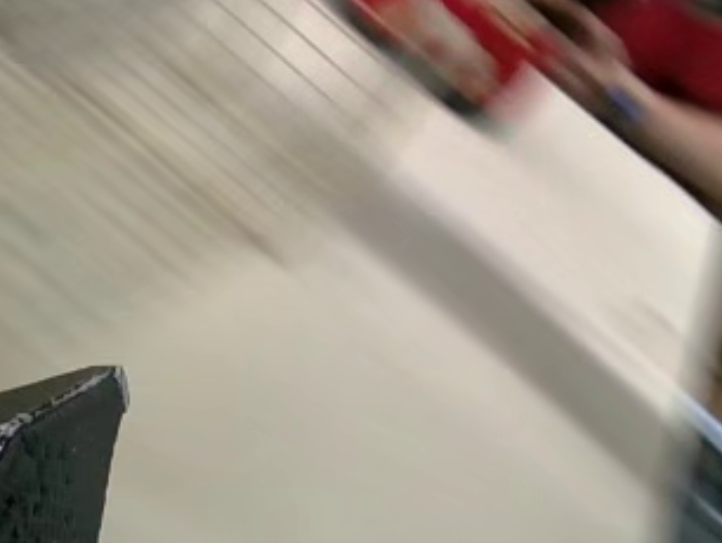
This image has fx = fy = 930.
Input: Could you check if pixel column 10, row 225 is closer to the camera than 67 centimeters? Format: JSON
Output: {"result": true}
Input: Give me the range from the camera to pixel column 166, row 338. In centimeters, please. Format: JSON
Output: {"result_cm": 29.2}
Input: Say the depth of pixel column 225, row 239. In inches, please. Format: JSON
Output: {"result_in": 13.7}
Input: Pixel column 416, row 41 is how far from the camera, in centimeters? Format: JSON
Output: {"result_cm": 55.5}
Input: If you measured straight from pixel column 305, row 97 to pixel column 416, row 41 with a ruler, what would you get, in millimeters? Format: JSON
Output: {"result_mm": 120}
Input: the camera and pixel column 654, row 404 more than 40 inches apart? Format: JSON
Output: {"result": false}
